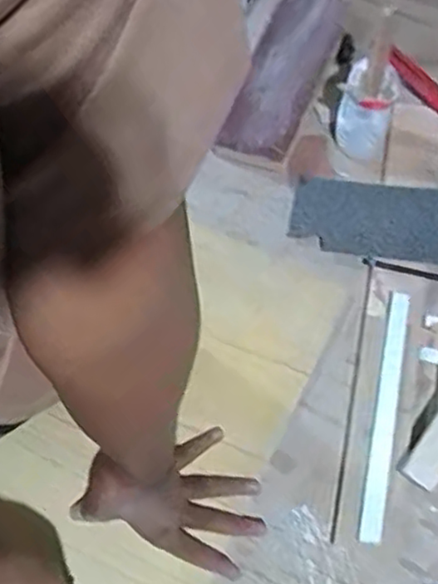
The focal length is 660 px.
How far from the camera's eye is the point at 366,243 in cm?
73.9

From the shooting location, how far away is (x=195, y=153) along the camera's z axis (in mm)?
287

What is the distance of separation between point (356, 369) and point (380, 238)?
15.5 centimetres

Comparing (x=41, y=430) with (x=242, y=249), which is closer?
(x=41, y=430)

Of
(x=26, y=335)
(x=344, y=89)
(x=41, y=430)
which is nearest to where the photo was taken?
(x=26, y=335)

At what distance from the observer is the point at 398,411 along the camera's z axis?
66.5 centimetres

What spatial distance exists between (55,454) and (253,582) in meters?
0.231

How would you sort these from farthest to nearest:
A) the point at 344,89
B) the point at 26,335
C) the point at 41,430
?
the point at 344,89
the point at 41,430
the point at 26,335

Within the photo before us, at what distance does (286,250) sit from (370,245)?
0.308 feet

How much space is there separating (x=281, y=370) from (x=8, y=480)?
0.295m

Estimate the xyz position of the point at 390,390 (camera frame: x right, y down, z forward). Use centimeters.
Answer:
(17.9, 10.4, 67.5)

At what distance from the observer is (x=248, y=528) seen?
60.7cm

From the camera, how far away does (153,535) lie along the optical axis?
58.7 centimetres

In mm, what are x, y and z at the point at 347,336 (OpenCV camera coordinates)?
(139, 50, 702)

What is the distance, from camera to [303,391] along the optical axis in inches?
26.66

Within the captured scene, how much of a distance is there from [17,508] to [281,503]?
25.6cm

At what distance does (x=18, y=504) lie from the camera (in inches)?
24.68

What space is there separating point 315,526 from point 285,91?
494 mm

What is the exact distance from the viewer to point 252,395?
26.59 inches

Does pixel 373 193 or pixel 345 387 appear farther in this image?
pixel 373 193

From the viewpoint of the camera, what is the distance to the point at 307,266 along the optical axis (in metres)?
0.735

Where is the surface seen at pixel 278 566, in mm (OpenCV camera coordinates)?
(56, 264, 605)
